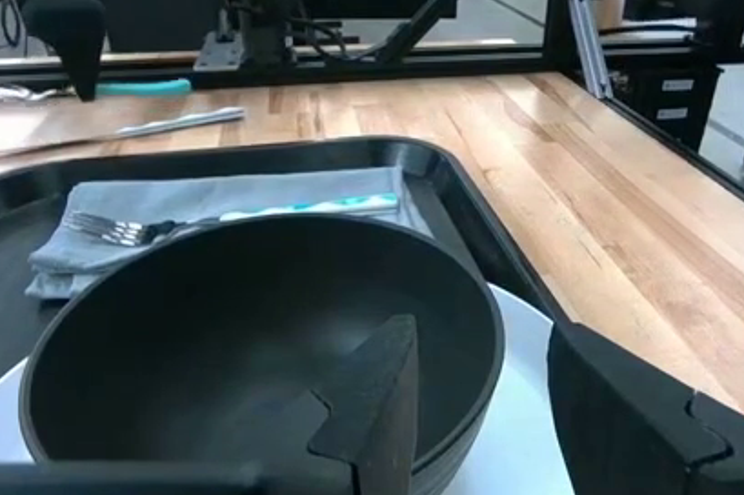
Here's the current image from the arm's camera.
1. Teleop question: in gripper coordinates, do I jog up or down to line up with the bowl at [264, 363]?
It's down.
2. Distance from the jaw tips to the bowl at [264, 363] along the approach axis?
Still 5.2 in.
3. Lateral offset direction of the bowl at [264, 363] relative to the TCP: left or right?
Left, judging by the image.
